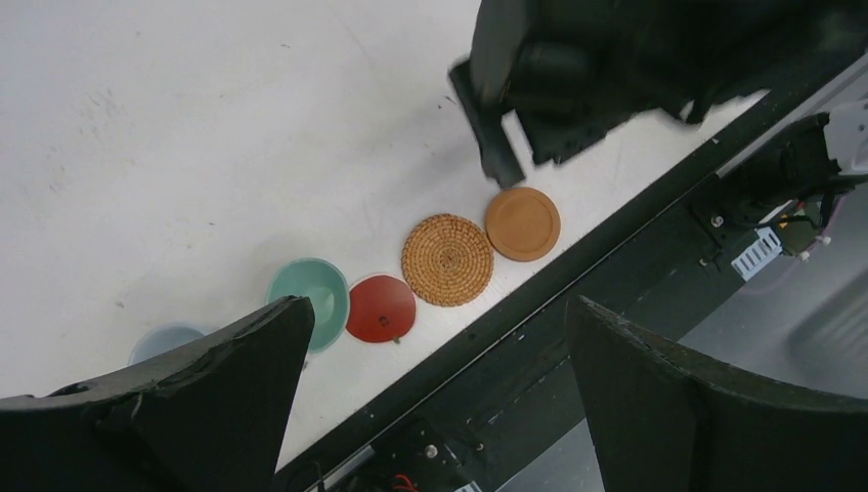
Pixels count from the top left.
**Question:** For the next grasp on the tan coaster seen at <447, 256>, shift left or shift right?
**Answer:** right

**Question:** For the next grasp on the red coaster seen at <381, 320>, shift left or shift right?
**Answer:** left

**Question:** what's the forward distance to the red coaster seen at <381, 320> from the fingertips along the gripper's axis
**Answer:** 18.4 cm

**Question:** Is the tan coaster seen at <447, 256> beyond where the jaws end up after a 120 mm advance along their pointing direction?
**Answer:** yep

